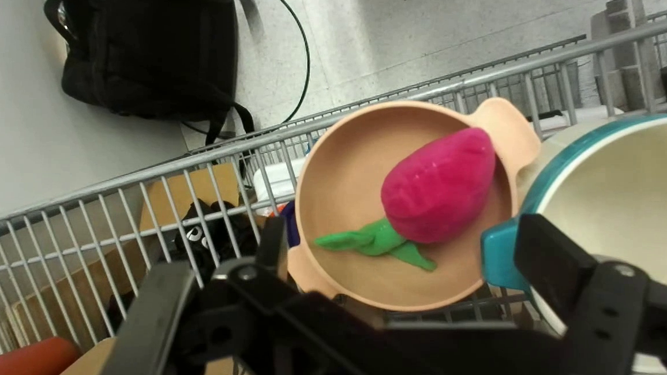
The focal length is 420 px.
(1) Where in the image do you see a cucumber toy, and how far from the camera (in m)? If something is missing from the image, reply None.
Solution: None
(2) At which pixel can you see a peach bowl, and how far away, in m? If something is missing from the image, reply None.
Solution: [345, 158], 0.259 meters
